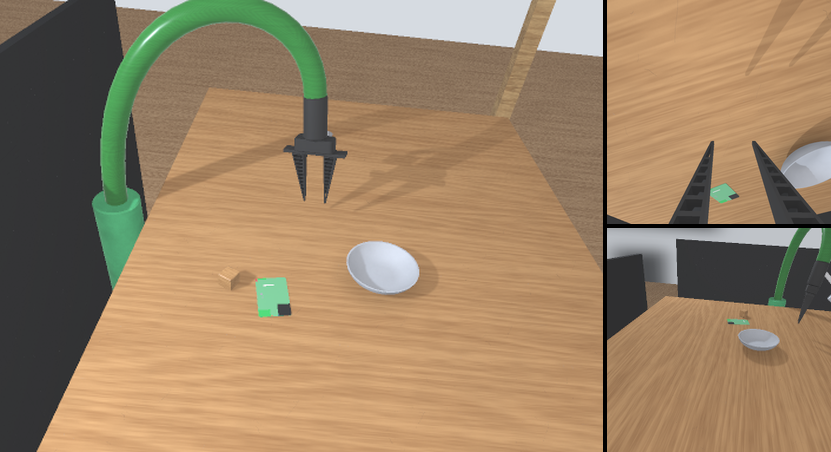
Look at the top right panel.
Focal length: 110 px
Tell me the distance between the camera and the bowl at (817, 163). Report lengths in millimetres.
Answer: 235 mm
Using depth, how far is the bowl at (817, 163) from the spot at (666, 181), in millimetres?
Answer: 308 mm
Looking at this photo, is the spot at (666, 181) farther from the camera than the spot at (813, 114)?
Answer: yes
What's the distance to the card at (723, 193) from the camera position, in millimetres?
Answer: 270 mm
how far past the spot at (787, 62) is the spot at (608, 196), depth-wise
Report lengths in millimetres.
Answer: 98 mm
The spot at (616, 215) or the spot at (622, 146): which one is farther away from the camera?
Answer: the spot at (616, 215)
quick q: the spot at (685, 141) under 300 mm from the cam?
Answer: yes
